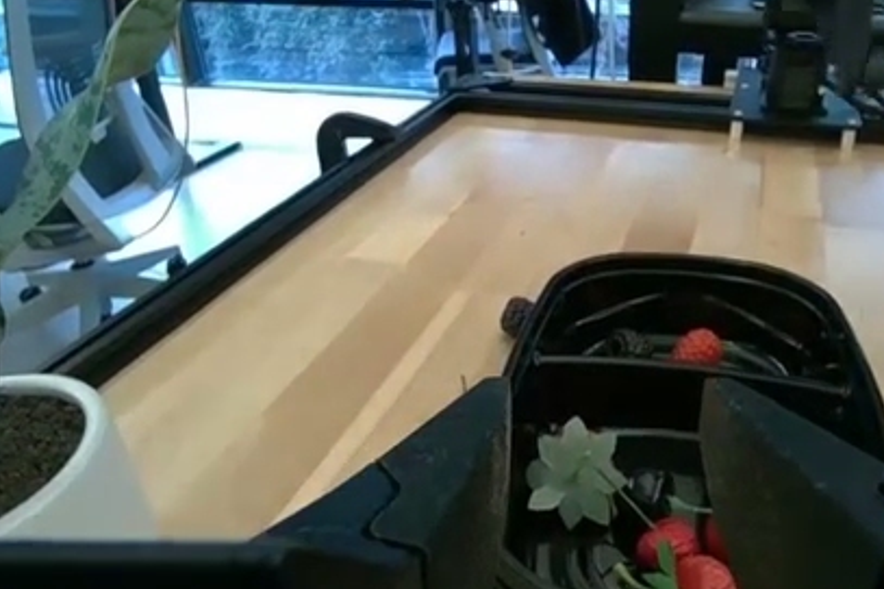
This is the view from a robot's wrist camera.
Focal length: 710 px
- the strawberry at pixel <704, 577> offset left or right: Right 4.2 centimeters.
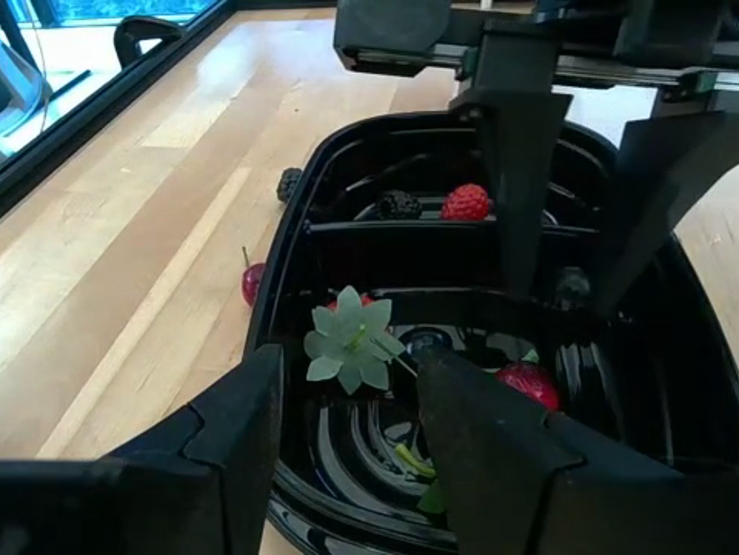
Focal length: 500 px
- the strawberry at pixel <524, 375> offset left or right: Right 7.1 centimeters.
